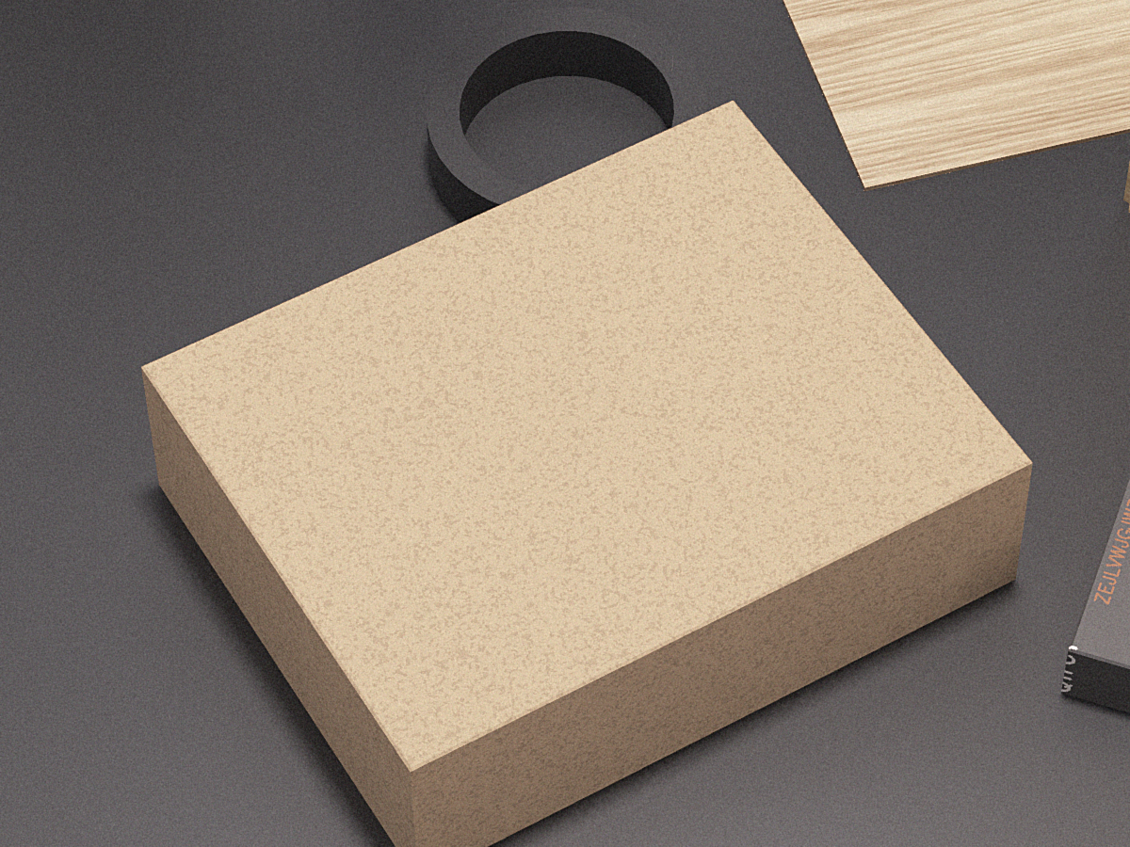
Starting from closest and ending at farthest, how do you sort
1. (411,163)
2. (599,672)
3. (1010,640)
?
(599,672) → (1010,640) → (411,163)

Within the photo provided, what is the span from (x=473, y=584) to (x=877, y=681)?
14.5cm

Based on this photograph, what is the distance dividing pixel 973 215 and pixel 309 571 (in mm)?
305

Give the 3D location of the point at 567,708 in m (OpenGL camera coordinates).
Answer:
(0.001, -0.087, -1.191)

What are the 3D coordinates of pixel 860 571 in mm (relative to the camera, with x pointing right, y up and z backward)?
(93, -47, -1228)

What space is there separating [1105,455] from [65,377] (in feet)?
1.166

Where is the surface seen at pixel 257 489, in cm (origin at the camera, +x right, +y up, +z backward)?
(-9.7, -2.1, -123.2)

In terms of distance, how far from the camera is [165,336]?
1353mm

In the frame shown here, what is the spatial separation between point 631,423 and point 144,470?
17.9 cm

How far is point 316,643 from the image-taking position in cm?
120.6

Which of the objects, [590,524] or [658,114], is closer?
[590,524]

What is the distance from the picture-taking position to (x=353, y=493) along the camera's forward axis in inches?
48.44

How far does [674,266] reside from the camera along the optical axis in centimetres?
128.5

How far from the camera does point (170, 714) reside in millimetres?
1259

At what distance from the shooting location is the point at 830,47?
143.0 centimetres

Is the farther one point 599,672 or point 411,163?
point 411,163

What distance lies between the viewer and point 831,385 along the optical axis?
1255 mm

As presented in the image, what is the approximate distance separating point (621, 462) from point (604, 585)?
4.8 cm

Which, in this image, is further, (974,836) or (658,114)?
(658,114)

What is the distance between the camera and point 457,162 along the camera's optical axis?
1.368 metres

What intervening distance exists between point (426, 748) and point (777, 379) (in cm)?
17.7

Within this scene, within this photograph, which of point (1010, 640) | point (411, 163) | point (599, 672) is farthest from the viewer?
point (411, 163)

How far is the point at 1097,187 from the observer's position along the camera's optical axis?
139.1 centimetres
